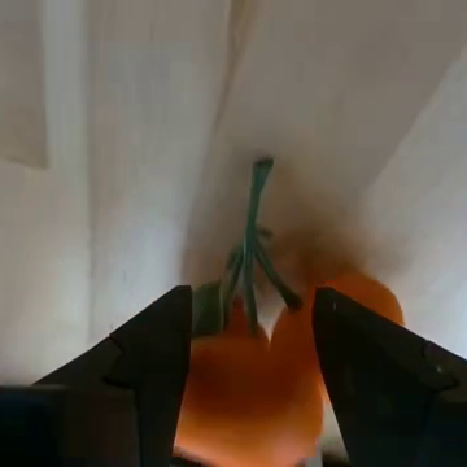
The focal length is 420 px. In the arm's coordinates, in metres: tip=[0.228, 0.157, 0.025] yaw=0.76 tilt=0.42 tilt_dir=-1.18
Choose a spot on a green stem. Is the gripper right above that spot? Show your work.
Green stem: pixel (249, 240)
Where the gripper would land: (264, 220)
Error right in the picture ~ -0.004 m
Error up in the picture ~ -0.007 m
Picture right, in the arm's axes = (cos(yaw), sin(yaw)) = (cos(0.76), sin(0.76)) = (0.725, 0.689)
Picture up, in the arm's axes = (-sin(yaw), cos(yaw)) = (-0.689, 0.725)
Move = error right * picture right + error up * picture up = -0.004 * (0.725, 0.689) + (-0.007) * (-0.689, 0.725) = (0.002, -0.008) m
Target = tip + move = (0.228, 0.157) + (0.002, -0.008) = (0.230, 0.149) m
Length of the move = sqrt(0.002**2 + (-0.008)**2) = 0.008 m
Lined up (within 0.02 m)? 0.008 < 0.02, so yes
